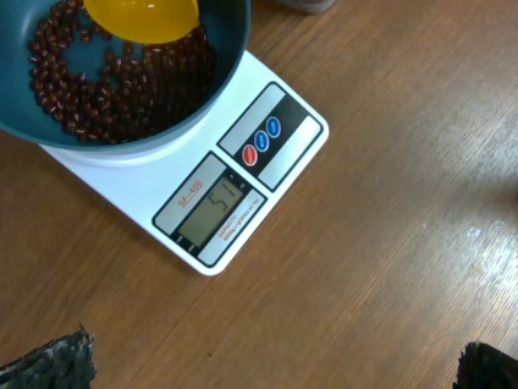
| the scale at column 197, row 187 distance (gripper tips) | 21.1 cm |
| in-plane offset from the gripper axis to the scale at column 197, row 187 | left 6.2 cm, then down 3.3 cm |
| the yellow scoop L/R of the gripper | left |
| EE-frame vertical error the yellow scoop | up 7.5 cm |
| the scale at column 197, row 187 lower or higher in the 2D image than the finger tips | higher |
